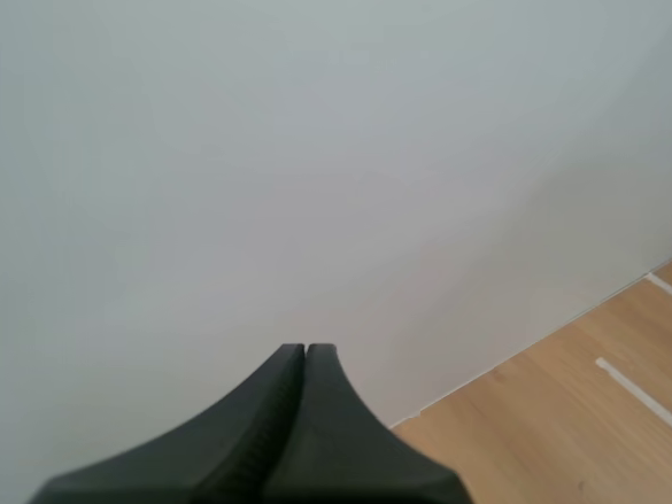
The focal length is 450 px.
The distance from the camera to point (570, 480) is 42.6 cm.
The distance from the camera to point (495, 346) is 48.9 cm.
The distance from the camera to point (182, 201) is 23.3 cm.
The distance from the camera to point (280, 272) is 29.1 cm.
